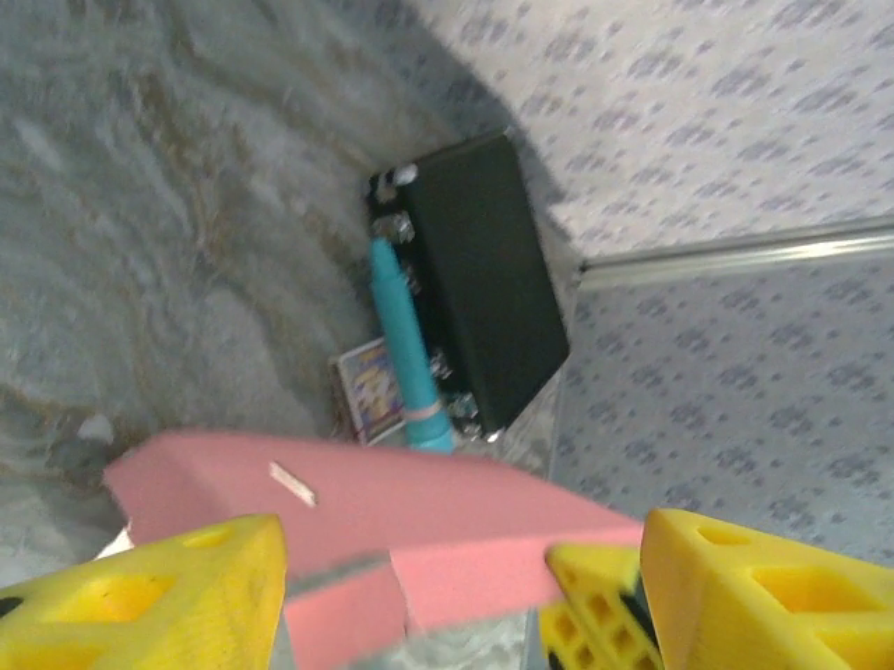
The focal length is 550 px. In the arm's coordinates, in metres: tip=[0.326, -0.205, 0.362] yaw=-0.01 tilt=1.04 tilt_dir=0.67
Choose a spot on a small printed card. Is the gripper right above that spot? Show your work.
Small printed card: at (370, 391)
Where the gripper would land: left of the picture
Gap right in the picture ≈ 0.280 m
Gap up in the picture ≈ 0.038 m
Picture right, in the arm's axes = (cos(yaw), sin(yaw)) = (cos(-0.01), sin(-0.01)) = (1.000, -0.010)
Picture up, in the arm's axes = (-sin(yaw), cos(yaw)) = (0.010, 1.000)
Move = gap right × picture right + gap up × picture up = 0.280 × (1.000, -0.010) + 0.038 × (0.010, 1.000) = (0.280, 0.035) m
Goal = tip + move = (0.326, -0.205) + (0.280, 0.035) = (0.606, -0.170) m
Distance to move = √(0.280² + 0.035²) = 0.282 m
Lined up (within 0.02 m)? 0.282 ≥ 0.02, so no
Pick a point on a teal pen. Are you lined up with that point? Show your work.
Teal pen: at (405, 348)
Where the gripper would land: left of the picture
Gap right in the picture ≈ 0.302 m
Gap up in the picture ≈ 0.079 m
Picture right, in the arm's axes = (cos(yaw), sin(yaw)) = (cos(-0.01), sin(-0.01)) = (1.000, -0.010)
Picture up, in the arm's axes = (-sin(yaw), cos(yaw)) = (0.010, 1.000)
Move = gap right × picture right + gap up × picture up = 0.302 × (1.000, -0.010) + 0.079 × (0.010, 1.000) = (0.303, 0.076) m
Goal = tip + move = (0.326, -0.205) + (0.303, 0.076) = (0.629, -0.129) m
Distance to move = √(0.303² + 0.076²) = 0.312 m
Lined up (within 0.02 m)? 0.312 ≥ 0.02, so no
